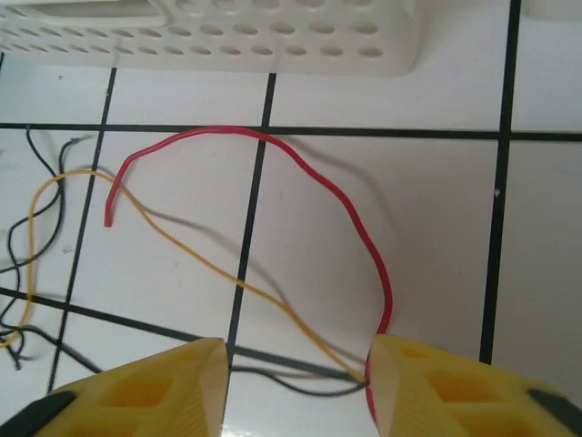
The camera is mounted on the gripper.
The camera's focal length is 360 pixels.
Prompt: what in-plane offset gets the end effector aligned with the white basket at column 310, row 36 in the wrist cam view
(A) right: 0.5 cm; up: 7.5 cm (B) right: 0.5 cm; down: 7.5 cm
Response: (A) right: 0.5 cm; up: 7.5 cm

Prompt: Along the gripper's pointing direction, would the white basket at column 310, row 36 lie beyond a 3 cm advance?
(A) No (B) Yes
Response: (B) Yes

